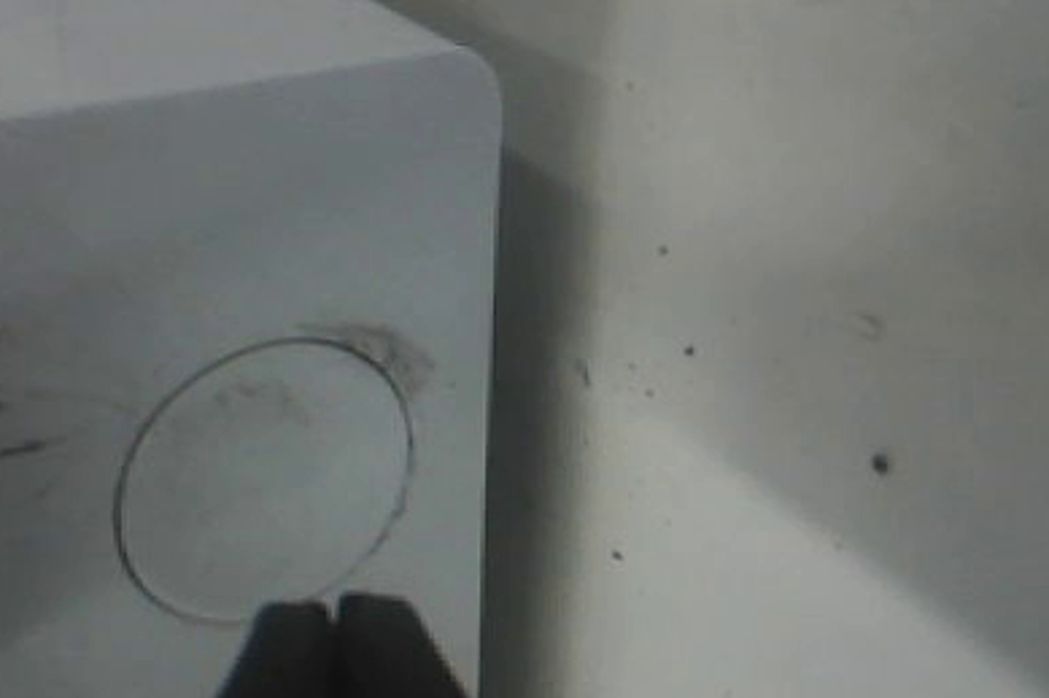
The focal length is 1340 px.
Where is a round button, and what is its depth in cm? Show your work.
Position in the image: (268, 467)
Endpoints: (114, 528), (413, 428)
Size in pixels = √((413 - 114)² + (528 - 428)²) = 315 px
Real size ≈ 3.6 cm
Distance from the camera = focal length · real size / size in pixels = 1340 · 3.6 / 315 = 15.3 cm
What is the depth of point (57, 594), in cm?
14.1
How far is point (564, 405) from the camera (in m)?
0.18
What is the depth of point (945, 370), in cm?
11.9
